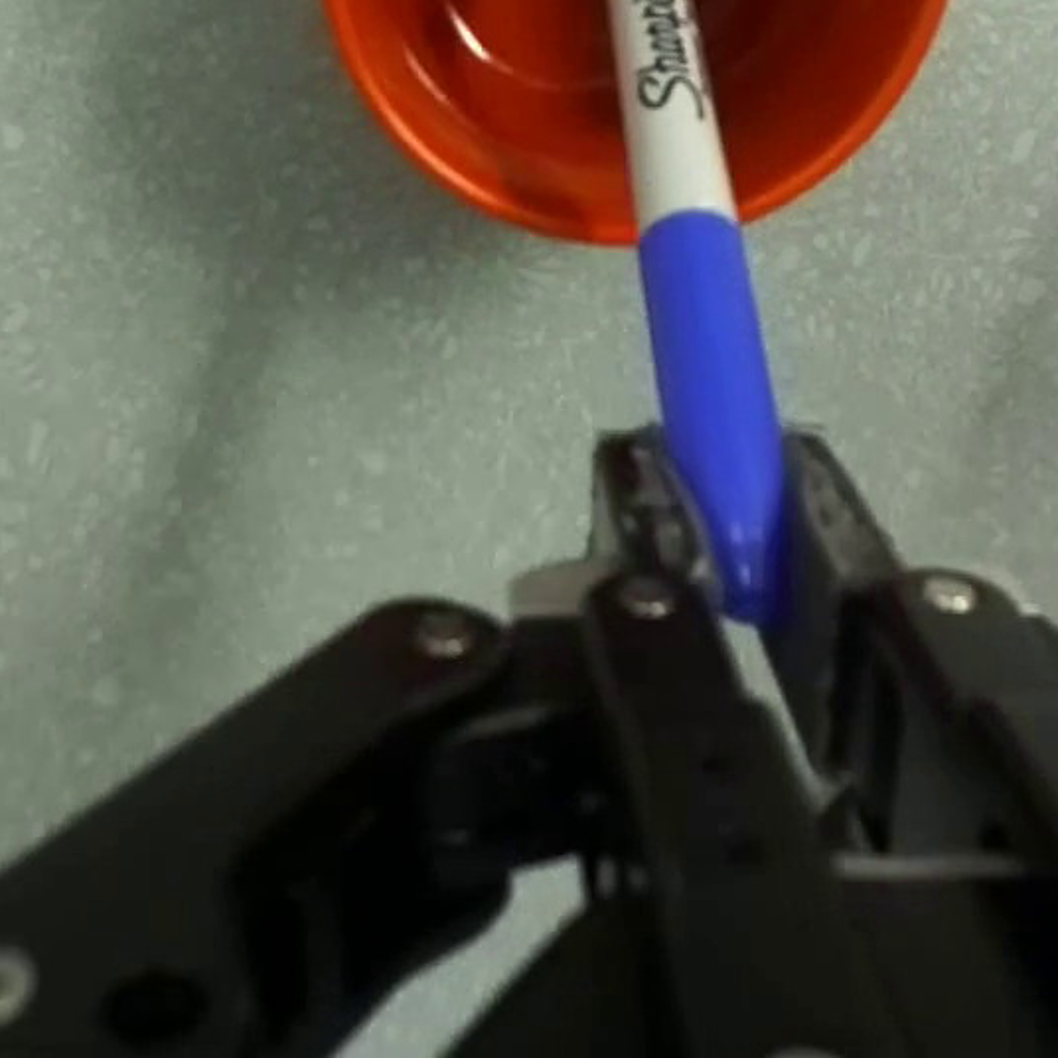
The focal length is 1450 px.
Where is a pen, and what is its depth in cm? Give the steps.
Pixel: (693, 265)
Edges: (640, 232), (734, 213)
Span in pixels = √((734 - 640)² + (232 - 213)²) = 96 px
Physical span ≈ 1.2 cm
Depth = focal length × physical span / span in pixels = 1450 × 1.2 / 96 = 18.1 cm
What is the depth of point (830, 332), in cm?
30.4
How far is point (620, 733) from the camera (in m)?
0.10
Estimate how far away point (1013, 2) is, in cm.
28.4
